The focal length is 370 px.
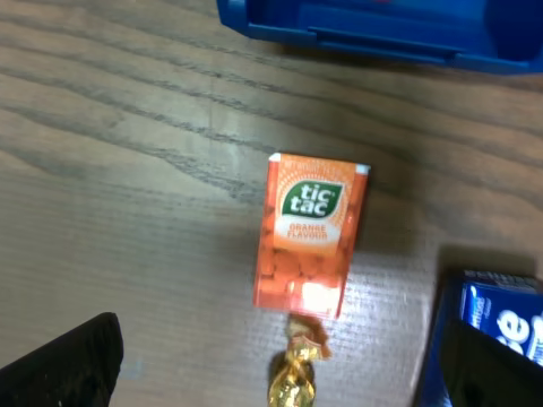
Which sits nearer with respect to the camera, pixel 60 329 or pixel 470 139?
pixel 470 139

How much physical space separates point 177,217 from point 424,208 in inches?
4.34

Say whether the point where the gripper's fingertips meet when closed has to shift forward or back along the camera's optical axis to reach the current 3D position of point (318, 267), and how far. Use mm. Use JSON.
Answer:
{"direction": "forward", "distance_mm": 58}

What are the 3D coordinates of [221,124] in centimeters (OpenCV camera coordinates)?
(-2.2, -3.4, 16.1)

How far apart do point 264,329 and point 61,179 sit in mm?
117

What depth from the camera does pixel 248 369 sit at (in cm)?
17.4

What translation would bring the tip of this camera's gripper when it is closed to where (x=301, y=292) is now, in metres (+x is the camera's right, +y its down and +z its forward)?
(0.012, 0.002, 0.062)

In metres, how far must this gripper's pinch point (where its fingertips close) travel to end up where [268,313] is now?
0.07

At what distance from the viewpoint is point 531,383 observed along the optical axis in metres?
0.06

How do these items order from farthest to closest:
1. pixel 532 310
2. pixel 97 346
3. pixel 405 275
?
pixel 405 275 → pixel 532 310 → pixel 97 346

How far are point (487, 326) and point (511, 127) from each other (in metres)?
0.08

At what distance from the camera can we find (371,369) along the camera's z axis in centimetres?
17.0

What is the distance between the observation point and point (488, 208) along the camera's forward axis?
0.16m

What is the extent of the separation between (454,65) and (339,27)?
4.3 cm

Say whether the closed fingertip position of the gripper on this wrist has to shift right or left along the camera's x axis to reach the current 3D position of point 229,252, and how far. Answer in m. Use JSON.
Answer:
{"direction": "left", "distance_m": 0.020}

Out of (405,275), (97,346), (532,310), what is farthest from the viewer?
(405,275)

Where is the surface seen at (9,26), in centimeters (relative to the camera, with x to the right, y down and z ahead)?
(-11.6, -7.9, 16.2)

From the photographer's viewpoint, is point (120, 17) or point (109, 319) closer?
point (109, 319)

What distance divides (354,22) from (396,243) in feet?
0.31

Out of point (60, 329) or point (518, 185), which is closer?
point (518, 185)

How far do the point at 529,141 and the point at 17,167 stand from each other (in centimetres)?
22.8

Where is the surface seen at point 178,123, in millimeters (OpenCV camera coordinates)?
(-41, -35, 162)

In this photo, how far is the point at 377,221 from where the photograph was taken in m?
0.16

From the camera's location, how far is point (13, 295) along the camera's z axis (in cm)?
17.8

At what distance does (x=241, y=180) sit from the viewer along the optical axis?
0.536 feet

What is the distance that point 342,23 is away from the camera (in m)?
0.14

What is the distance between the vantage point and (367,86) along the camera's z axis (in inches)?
6.09
